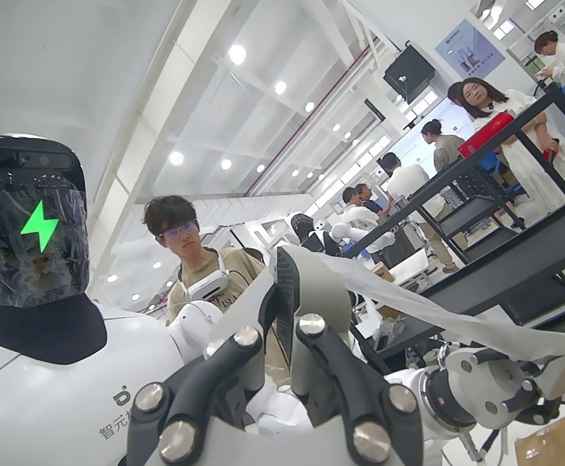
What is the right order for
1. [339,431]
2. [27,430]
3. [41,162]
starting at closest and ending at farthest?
[339,431] → [27,430] → [41,162]

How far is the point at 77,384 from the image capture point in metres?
0.301

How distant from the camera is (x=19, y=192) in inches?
11.88

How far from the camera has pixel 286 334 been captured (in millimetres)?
111

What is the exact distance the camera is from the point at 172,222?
98.8cm

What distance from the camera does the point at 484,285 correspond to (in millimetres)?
700

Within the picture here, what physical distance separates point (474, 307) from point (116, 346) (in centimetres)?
79.8

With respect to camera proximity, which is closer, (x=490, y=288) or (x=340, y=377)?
(x=340, y=377)

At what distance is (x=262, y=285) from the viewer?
11.2cm

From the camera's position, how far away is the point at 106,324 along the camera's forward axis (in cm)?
39.2

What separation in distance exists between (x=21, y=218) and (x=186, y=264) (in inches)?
29.16

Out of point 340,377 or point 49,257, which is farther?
point 49,257

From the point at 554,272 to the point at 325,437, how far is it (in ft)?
2.651

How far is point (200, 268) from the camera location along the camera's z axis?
101.8cm

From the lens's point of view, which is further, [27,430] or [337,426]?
[27,430]

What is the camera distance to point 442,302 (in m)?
0.801

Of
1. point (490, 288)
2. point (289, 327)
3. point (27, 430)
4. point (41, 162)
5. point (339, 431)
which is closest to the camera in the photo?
point (339, 431)

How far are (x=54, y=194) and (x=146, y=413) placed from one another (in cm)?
39.0

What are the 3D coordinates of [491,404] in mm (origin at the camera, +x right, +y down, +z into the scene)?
(195, 160, 216)

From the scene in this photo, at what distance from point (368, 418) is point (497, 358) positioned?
0.239 metres

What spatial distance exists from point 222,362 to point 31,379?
1.212 ft

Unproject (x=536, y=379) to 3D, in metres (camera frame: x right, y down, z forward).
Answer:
(0.196, 0.113, 0.176)

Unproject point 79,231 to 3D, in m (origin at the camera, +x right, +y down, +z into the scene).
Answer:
(-0.284, -0.001, 0.362)
